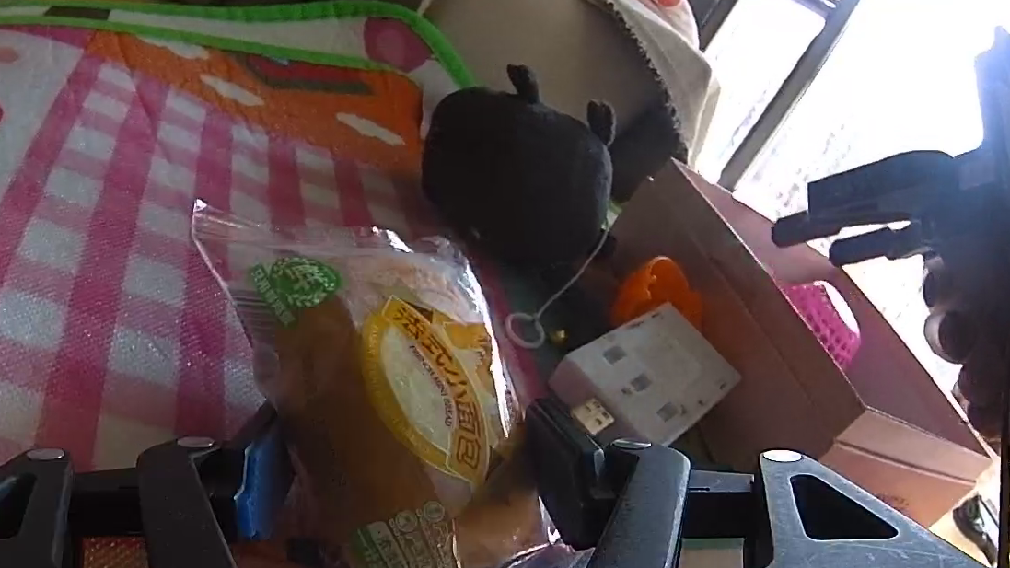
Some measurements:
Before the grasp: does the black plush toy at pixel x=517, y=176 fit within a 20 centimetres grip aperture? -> yes
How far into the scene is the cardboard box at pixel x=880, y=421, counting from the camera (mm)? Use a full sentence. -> The distance between the lens and the cardboard box at pixel x=880, y=421 is 212 millimetres.
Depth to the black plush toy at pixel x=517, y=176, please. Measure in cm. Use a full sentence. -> Relative to the camera, the black plush toy at pixel x=517, y=176 sits at a depth of 27.8 centimetres.
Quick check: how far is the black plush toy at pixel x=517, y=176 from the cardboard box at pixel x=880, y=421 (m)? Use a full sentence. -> The distance separating the black plush toy at pixel x=517, y=176 and the cardboard box at pixel x=880, y=421 is roughly 0.179 metres.
